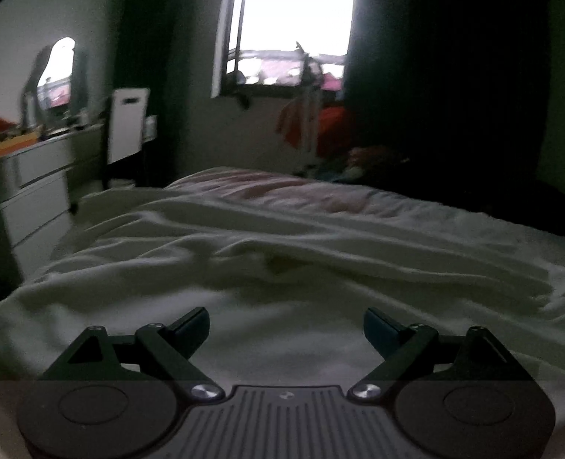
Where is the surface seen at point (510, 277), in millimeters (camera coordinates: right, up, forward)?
(407, -80, 357)

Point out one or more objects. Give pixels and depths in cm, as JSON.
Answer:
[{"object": "bed", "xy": [489, 224], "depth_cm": 57.1}]

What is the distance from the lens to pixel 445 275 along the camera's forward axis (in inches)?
12.48

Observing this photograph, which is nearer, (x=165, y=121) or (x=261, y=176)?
(x=261, y=176)

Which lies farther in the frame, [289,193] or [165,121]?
[165,121]

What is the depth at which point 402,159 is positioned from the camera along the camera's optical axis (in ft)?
3.991

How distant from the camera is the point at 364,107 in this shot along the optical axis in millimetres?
1408

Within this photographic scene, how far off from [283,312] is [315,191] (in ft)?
1.319

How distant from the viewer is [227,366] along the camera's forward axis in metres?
0.202

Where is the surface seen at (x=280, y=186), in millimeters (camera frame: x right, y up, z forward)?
(-6, 98, 621)

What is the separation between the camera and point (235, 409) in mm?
50

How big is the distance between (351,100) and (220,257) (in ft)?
4.709

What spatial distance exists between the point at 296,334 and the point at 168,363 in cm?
18.5

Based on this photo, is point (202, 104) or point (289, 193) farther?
point (202, 104)

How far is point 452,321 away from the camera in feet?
0.851

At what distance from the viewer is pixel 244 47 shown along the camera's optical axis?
160.7 cm

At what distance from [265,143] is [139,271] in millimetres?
1555

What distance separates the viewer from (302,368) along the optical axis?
0.207 metres
